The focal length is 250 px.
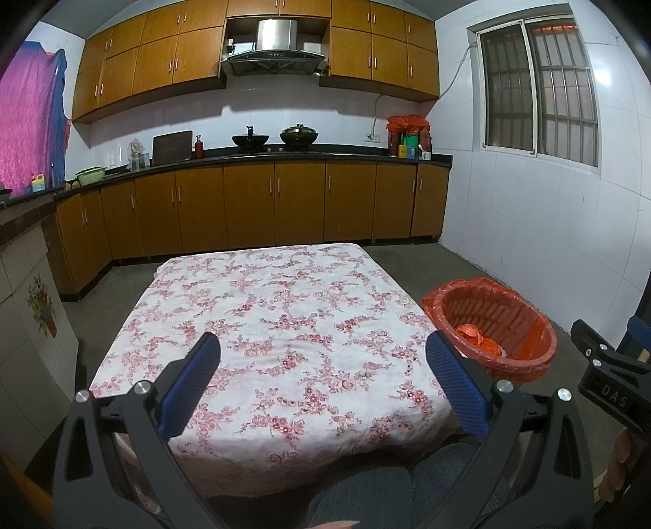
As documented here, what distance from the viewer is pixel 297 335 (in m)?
0.365

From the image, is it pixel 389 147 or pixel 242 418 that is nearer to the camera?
pixel 242 418

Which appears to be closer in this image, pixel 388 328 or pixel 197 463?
pixel 197 463

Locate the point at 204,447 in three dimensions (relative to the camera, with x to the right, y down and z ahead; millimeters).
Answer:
(-125, 189, 186)

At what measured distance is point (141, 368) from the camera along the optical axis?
26.2 centimetres

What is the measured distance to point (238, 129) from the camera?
1930mm

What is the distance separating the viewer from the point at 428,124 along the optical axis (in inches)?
81.88

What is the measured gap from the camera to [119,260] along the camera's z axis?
5.439 feet

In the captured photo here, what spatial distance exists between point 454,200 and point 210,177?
6.641 ft

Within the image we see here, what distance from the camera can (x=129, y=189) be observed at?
4.671 feet

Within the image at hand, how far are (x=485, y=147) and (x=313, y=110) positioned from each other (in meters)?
1.559

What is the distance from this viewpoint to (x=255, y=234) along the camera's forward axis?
1841 mm

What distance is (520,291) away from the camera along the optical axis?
1349mm

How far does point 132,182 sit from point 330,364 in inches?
78.29

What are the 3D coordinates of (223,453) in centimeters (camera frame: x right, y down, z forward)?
(-10.4, 19.4, 18.9)

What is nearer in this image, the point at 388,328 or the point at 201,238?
the point at 388,328

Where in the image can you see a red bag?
[529,358]

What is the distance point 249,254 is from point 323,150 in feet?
6.131

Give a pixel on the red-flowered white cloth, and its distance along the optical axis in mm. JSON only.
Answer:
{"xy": [285, 325], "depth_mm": 385}
